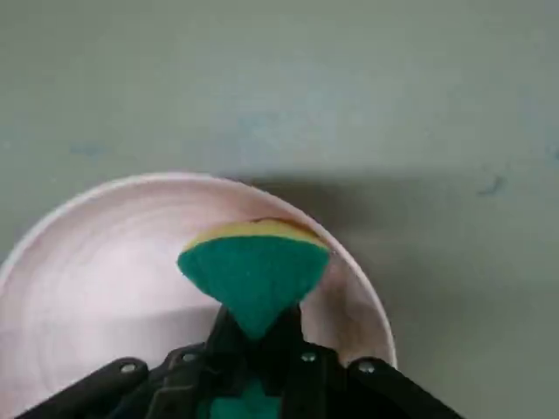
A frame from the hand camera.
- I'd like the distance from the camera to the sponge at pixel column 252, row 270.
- 13.2 centimeters.
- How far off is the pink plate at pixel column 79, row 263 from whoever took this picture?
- 17.0 centimeters.
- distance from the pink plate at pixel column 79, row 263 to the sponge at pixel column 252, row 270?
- 9.9 centimeters.
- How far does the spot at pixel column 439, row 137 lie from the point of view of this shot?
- 16.0 centimeters.
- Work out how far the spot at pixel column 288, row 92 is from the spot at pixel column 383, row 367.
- 12.3 centimeters.
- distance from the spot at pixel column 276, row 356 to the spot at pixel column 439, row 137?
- 12.4 centimeters.
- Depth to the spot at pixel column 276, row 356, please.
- 10.9 centimeters.
